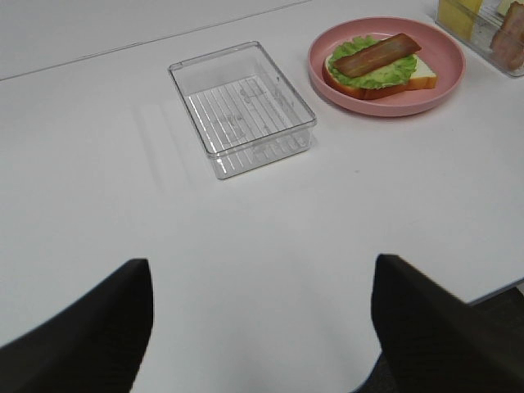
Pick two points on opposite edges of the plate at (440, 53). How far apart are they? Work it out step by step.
True span ≈ 20.3 cm
Opposite edges: (309, 67), (464, 67)
Apparent span = 464 − 309 = 155 px
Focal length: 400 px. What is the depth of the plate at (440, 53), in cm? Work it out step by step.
Distance = focal length × true span ÷ apparent span = 400 × 20.3 ÷ 155 = 52.4 cm
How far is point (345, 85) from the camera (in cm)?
53.4
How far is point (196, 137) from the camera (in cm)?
52.3
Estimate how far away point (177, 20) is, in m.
0.72
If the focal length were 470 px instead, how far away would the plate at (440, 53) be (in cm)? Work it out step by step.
Distance = focal length × true span ÷ apparent span = 470 × 20.3 ÷ 155 = 61.6 cm
